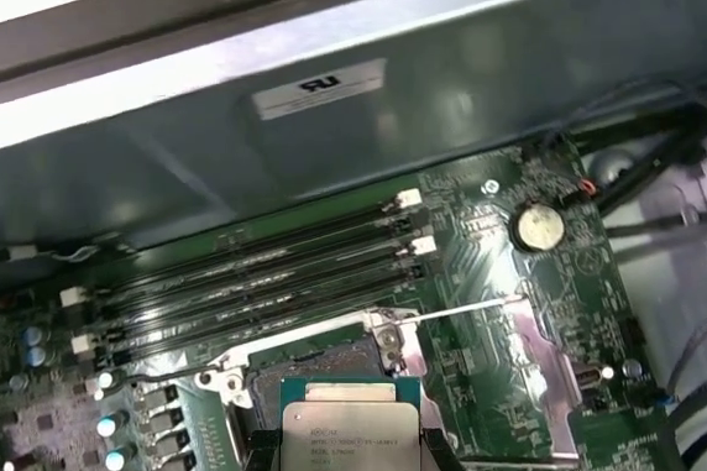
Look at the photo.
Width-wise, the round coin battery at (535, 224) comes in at 2.4 centimetres.
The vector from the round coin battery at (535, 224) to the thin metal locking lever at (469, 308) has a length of 4.7 centimetres.
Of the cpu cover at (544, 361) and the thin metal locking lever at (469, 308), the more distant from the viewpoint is the thin metal locking lever.
